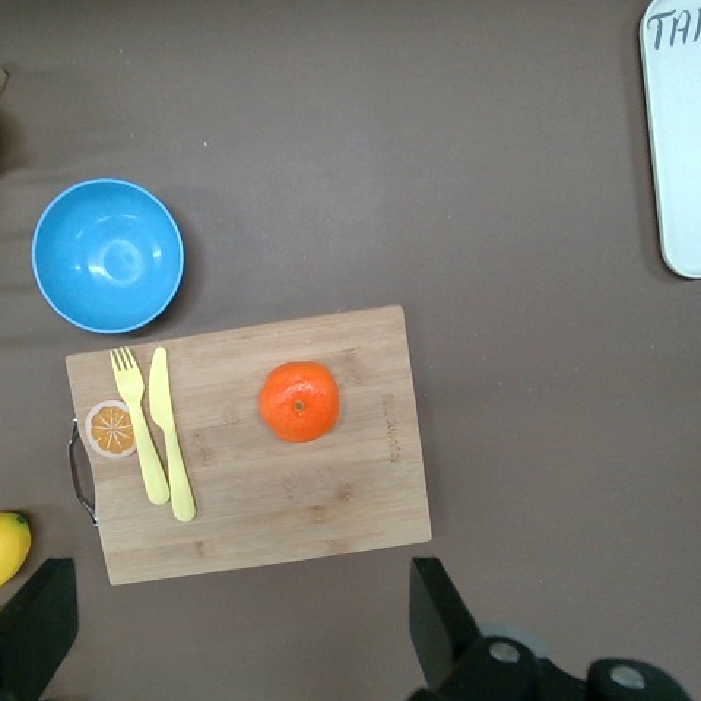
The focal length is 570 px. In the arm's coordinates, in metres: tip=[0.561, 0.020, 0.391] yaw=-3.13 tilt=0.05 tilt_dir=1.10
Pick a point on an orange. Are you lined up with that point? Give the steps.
Orange: pixel (300, 402)
Going straight down, the gripper lands at: (278, 375)
Offset right in the picture ≈ 0.019 m
Offset up in the picture ≈ -0.021 m
Picture right, in the arm's axes = (cos(yaw), sin(yaw)) = (cos(-3.13), sin(-3.13)) = (-1.000, -0.012)
Picture up, in the arm's axes = (-sin(yaw), cos(yaw)) = (0.012, -1.000)
Move = offset right × picture right + offset up × picture up = 0.019 × (-1.000, -0.012) + (-0.021) × (0.012, -1.000) = (-0.019, 0.021) m
Goal = tip + move = (0.561, 0.020) + (-0.019, 0.021) = (0.542, 0.041) m
Length of the move = √((-0.019)² + 0.021²) = 0.028 m
Lined up (within 0.02 m)? 0.028 ≥ 0.02, so no
